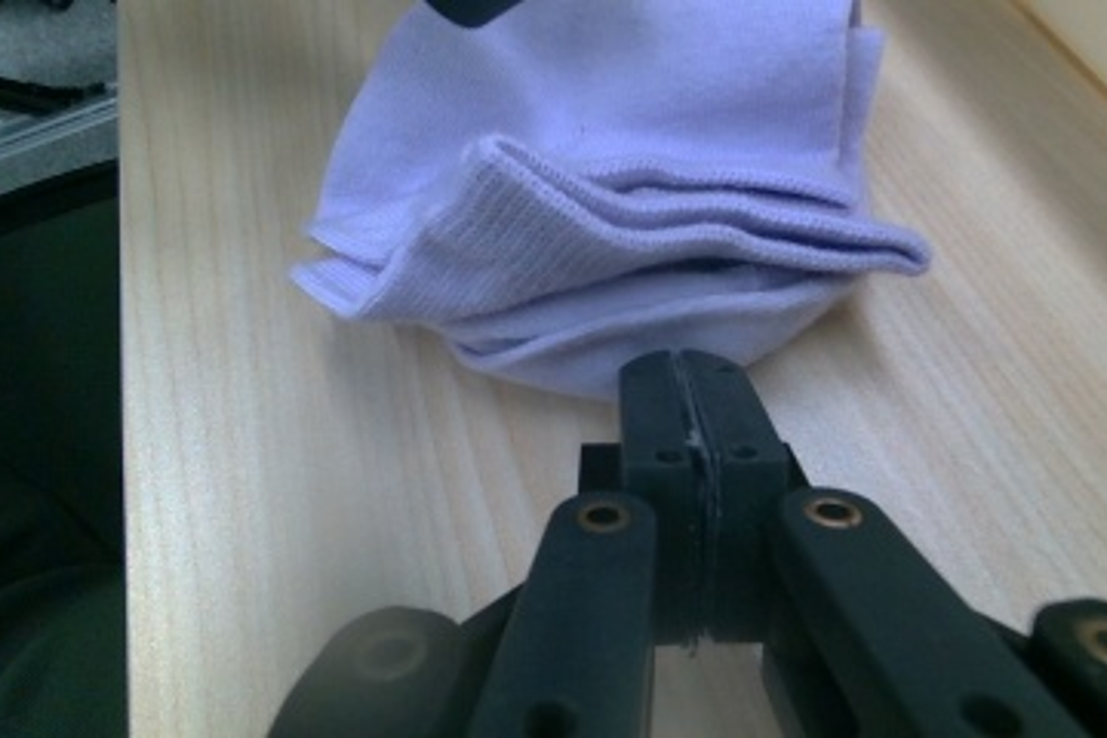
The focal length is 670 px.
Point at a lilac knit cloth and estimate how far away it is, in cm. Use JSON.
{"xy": [591, 201], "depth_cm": 8.7}
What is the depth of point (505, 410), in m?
0.121
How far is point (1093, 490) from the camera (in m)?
0.104
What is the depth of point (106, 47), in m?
1.150
